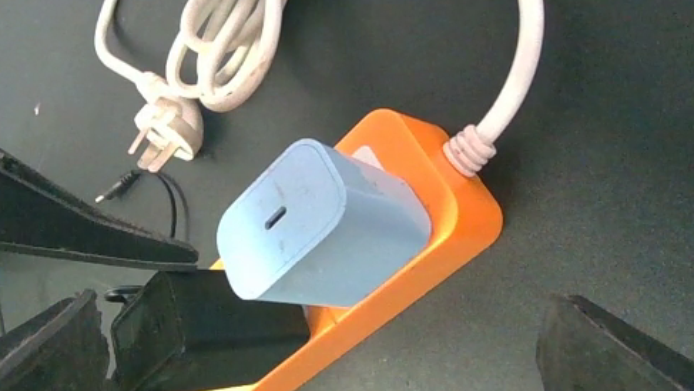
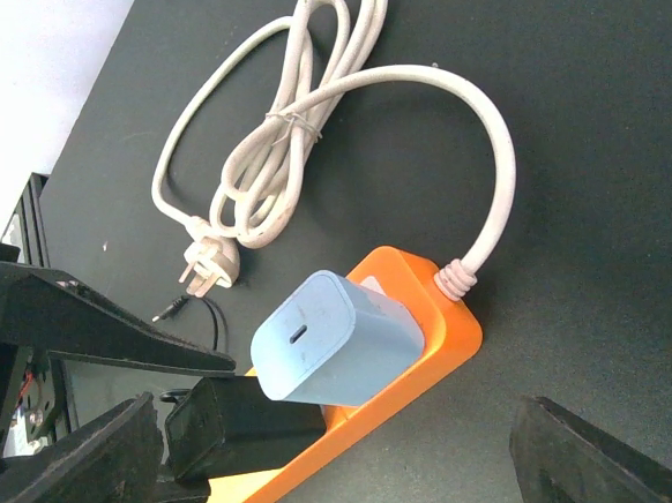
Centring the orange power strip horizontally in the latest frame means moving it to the left.
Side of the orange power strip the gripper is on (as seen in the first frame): left
